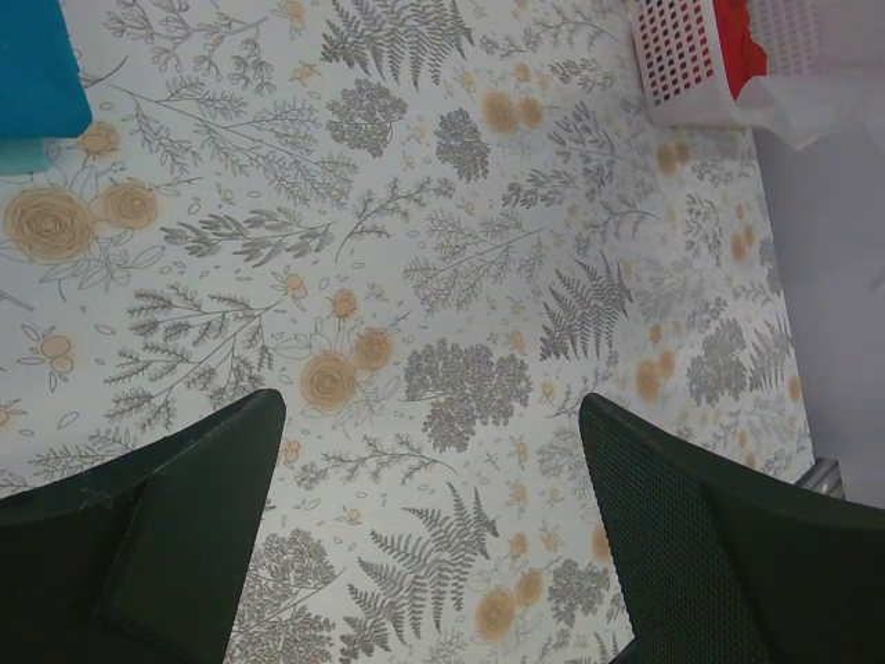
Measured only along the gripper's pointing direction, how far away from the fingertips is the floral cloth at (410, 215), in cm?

25.8

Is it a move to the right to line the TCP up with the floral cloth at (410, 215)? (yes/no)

no

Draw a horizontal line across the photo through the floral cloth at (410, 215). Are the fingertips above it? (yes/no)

no

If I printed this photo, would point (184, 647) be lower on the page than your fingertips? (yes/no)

yes

